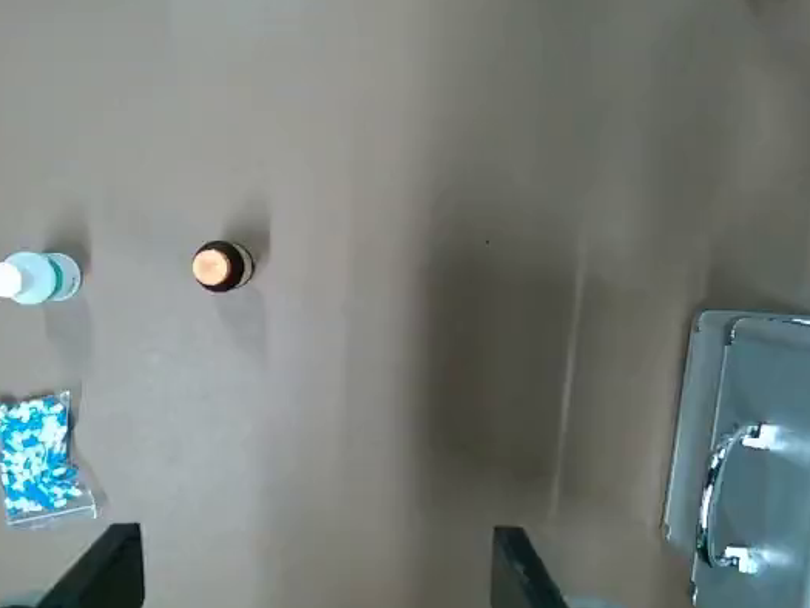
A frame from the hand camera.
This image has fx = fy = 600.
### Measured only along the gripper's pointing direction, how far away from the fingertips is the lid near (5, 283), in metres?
0.338

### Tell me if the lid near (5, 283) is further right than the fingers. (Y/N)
N

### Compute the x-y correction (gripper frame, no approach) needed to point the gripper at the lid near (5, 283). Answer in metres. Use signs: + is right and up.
(-0.284, 0.056)

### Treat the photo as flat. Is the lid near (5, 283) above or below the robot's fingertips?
above

